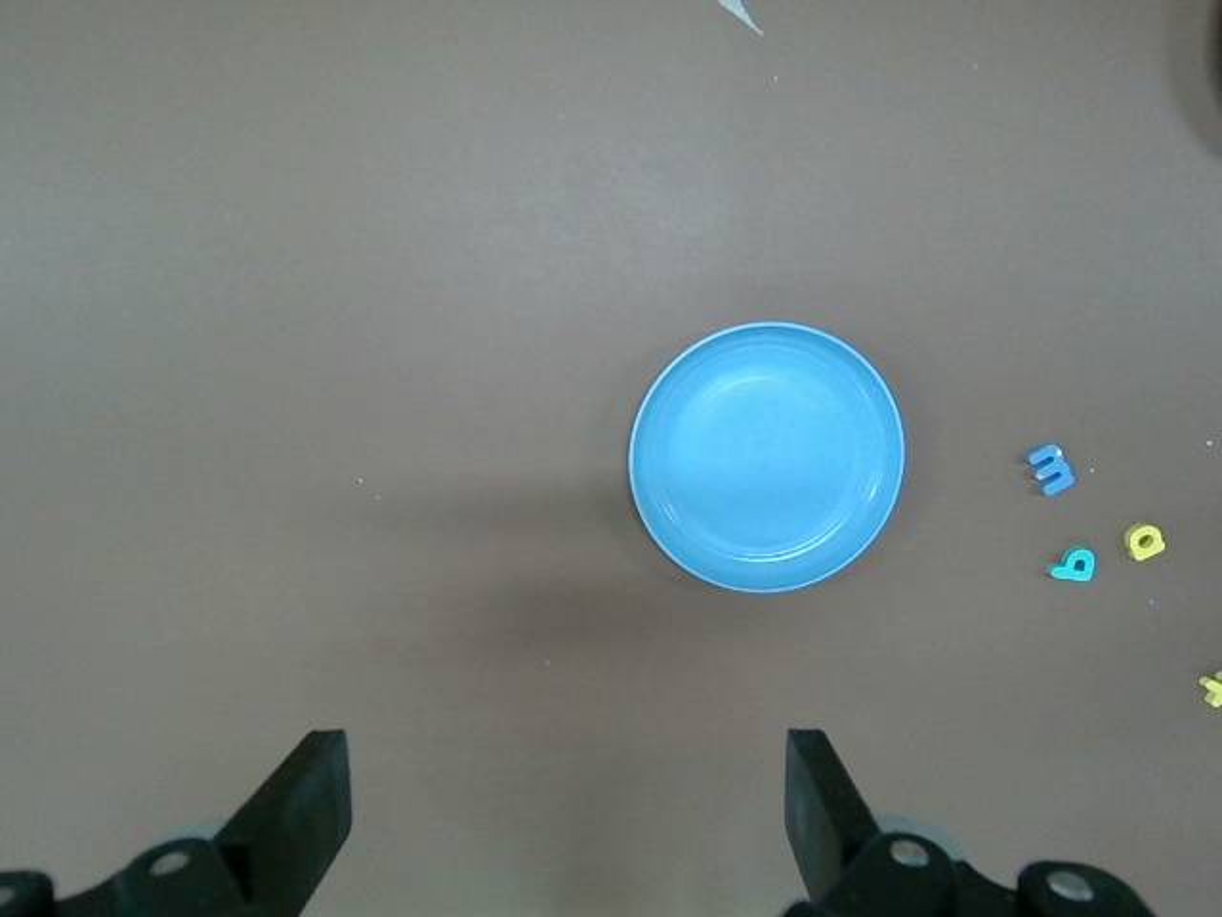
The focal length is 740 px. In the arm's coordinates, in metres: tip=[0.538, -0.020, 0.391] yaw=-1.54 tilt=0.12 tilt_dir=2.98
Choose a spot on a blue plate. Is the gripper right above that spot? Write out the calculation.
Blue plate: at (766, 453)
Going straight down, the gripper lands at: (614, 441)
Offset right in the image ~ 0.112 m
Offset up in the image ~ -0.009 m
Image right, in the arm's axes = (cos(yaw), sin(yaw)) = (cos(-1.54), sin(-1.54)) = (0.031, -1.000)
Image up, in the arm's axes = (-sin(yaw), cos(yaw)) = (1.000, 0.031)
Move = offset right * image right + offset up * image up = 0.112 * (0.031, -1.000) + (-0.009) * (1.000, 0.031) = (-0.006, -0.112) m
New position = tip + move = (0.538, -0.020) + (-0.006, -0.112) = (0.532, -0.132) m
Distance to move = sqrt((-0.006)**2 + (-0.112)**2) = 0.112 m
Lined up (within 0.02 m)? 0.112 >= 0.02, so no
